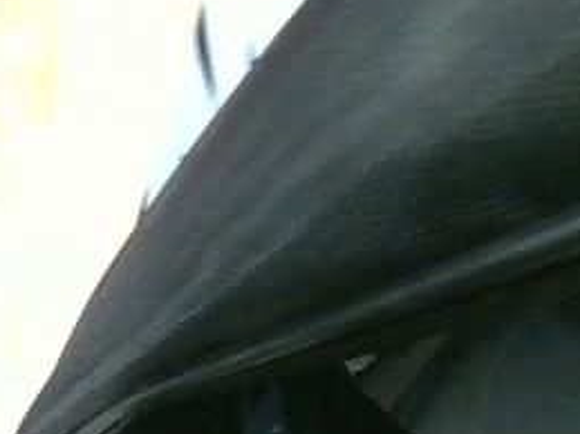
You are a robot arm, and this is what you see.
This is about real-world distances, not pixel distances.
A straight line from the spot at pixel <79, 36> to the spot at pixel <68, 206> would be 63 mm long.
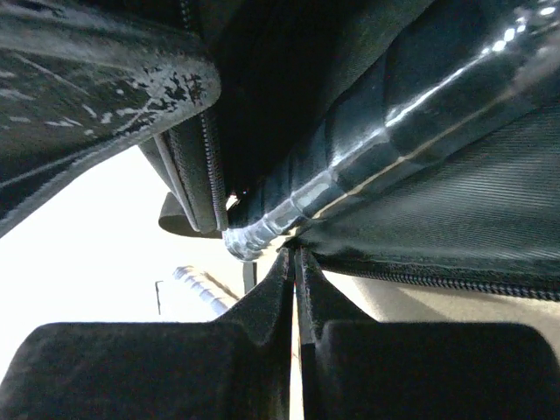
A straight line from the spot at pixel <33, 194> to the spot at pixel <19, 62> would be 26 mm long.
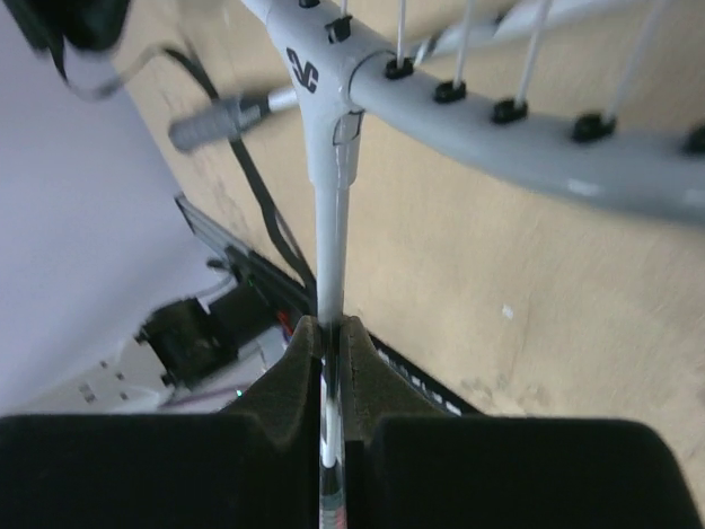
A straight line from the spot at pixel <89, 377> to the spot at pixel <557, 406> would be 368 mm long.
